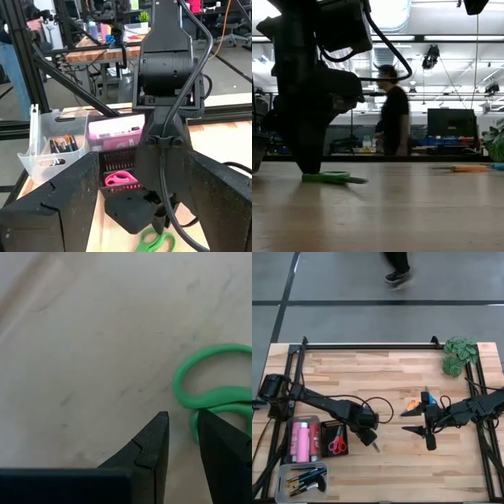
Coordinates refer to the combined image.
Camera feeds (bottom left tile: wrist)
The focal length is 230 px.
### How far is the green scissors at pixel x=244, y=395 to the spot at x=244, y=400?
0.004 m.

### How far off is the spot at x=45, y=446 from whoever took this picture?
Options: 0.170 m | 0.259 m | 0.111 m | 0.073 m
0.111 m

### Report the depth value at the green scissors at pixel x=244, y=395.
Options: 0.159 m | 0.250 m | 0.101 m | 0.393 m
0.101 m

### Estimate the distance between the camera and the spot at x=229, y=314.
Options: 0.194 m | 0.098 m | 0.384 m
0.098 m

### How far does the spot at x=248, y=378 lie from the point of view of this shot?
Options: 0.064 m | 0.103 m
0.103 m

